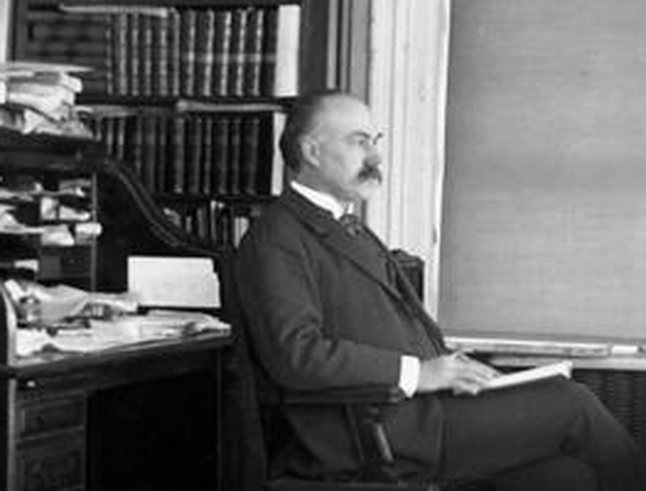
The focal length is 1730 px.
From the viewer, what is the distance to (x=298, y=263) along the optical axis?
3708mm

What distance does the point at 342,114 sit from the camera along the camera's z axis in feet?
12.8

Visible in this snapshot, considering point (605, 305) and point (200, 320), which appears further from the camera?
point (605, 305)

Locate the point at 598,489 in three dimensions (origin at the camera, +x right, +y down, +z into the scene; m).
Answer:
(0.61, 0.55, 3.83)

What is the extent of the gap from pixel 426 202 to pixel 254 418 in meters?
1.42

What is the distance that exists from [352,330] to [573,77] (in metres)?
1.41

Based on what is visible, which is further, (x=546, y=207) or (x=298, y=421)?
(x=546, y=207)

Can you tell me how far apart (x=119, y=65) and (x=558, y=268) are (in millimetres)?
1360

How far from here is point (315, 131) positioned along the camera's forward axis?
3.89 meters

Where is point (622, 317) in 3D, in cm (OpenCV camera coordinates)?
(84, 20, 483)

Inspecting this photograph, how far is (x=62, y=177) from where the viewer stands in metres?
4.22

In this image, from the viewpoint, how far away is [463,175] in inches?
196

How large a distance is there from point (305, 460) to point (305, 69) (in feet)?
4.82

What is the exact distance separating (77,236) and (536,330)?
1416 mm

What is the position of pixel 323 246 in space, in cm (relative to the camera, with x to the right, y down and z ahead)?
(0, 0, 384)

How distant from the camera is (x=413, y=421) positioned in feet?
11.7

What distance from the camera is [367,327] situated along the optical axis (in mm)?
3826

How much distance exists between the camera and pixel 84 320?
378 cm

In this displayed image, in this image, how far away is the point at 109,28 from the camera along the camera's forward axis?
4.91 metres

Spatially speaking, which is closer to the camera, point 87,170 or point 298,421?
point 298,421

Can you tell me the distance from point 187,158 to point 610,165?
1180 mm
